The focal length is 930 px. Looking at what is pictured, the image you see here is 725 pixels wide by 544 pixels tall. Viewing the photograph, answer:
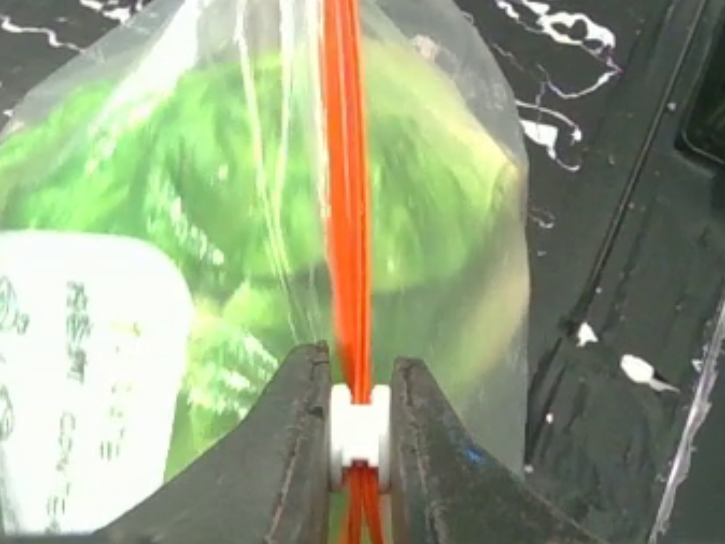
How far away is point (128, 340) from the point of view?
15.3cm

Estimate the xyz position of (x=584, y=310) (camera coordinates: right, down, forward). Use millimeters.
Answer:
(108, 19, 450)

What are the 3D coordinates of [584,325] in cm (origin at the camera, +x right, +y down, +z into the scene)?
(10.7, 2.6, 44.6)

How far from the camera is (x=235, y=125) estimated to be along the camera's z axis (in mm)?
158

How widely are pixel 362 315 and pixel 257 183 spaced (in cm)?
3.0

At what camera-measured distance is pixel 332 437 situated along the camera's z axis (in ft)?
0.397

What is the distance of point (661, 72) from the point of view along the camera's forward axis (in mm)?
518

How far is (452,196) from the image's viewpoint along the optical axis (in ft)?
0.634

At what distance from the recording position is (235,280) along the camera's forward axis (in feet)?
0.498

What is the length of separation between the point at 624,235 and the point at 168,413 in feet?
1.194

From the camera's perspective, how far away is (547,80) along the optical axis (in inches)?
19.74

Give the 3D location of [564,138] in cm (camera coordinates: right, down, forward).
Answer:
(10.7, -7.0, 48.8)

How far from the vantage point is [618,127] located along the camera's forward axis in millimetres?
497

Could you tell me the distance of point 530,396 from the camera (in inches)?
16.83
